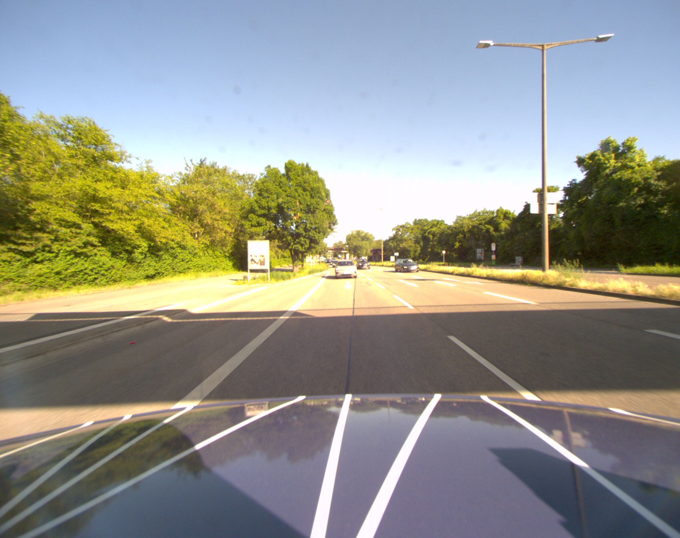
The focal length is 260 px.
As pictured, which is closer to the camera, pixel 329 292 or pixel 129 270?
pixel 329 292

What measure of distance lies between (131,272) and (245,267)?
18694 millimetres

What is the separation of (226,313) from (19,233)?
12.2m

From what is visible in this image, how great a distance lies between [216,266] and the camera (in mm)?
26683

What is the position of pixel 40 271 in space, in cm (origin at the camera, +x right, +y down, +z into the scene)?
(-1255, 9, 1153)

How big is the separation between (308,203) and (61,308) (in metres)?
19.0

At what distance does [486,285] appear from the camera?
43.5ft

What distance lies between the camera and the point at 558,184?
3737 cm

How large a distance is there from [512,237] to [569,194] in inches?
432

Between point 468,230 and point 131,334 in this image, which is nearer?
point 131,334

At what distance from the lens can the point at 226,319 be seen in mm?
8159

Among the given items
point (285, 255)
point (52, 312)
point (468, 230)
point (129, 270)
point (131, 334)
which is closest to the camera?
point (131, 334)

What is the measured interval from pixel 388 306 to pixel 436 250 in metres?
69.2

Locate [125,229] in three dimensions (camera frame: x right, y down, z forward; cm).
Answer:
(-1133, -207, 1432)

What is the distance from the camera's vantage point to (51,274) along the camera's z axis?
11.8m

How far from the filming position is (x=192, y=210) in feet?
80.4

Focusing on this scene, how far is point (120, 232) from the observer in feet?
46.7

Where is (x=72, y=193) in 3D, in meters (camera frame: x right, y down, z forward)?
(-13.52, -3.80, 13.78)

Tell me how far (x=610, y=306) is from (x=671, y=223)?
1046 inches

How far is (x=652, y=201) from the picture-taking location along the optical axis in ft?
73.5

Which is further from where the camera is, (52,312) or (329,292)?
(329,292)

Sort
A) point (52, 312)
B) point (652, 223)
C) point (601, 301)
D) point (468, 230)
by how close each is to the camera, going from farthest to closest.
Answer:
point (468, 230), point (652, 223), point (52, 312), point (601, 301)

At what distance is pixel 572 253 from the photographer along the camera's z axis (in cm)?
3196
